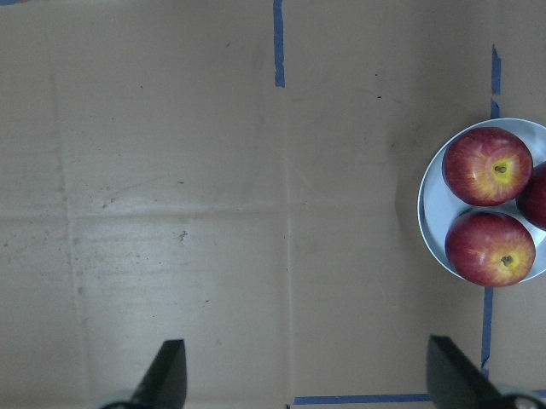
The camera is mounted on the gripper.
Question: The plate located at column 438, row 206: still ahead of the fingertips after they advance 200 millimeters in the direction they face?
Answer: Yes.

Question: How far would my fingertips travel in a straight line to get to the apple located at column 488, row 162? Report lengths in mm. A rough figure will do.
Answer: About 300 millimeters.

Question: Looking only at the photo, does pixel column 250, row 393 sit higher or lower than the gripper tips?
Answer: Pixel column 250, row 393 is lower in the photo.

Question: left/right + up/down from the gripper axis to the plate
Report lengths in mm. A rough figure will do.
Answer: Move 167 millimeters to the right and 28 millimeters up to align with the plate.

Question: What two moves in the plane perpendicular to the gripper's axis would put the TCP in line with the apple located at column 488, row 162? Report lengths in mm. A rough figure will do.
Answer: The sideways and vertical offset from the gripper's axis to the apple located at column 488, row 162 is 187 millimeters to the right and 76 millimeters up.

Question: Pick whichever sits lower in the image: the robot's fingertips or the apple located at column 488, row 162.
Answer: In the image, the robot's fingertips appear lower than the apple located at column 488, row 162.

